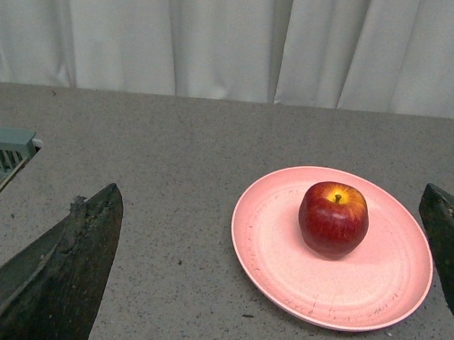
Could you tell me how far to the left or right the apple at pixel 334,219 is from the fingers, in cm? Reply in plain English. The horizontal offset in the image from the tool tip to the apple at pixel 334,219 is 9.5cm right.
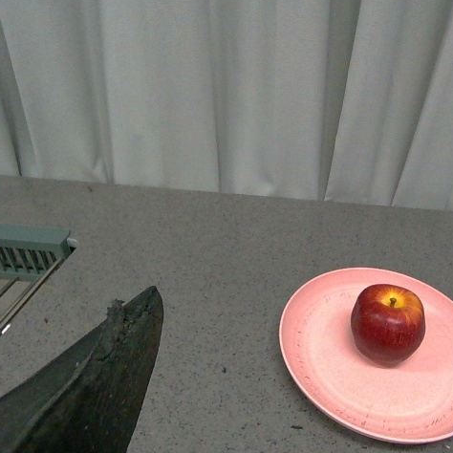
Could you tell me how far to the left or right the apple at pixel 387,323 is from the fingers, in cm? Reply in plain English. The horizontal offset in the image from the tool tip to the apple at pixel 387,323 is 9.4cm right.
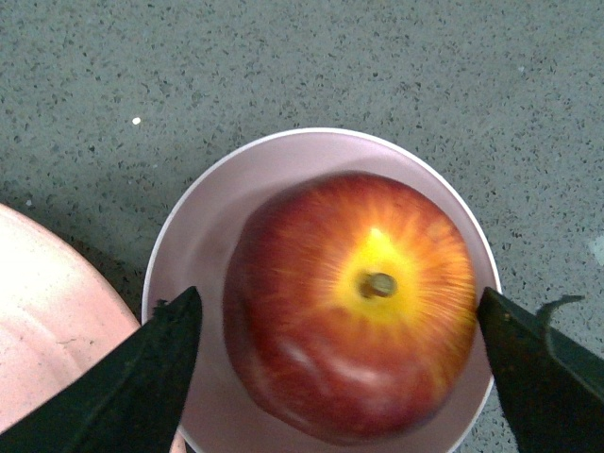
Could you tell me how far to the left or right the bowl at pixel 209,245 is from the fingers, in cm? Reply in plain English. The horizontal offset in the image from the tool tip to the bowl at pixel 209,245 is 4.3cm left.
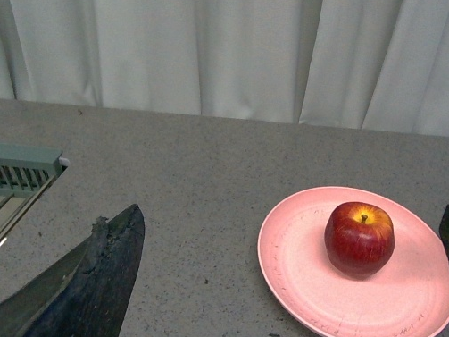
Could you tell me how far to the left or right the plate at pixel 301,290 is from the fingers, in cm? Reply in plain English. The horizontal offset in the image from the tool tip to the plate at pixel 301,290 is 4.1cm right.
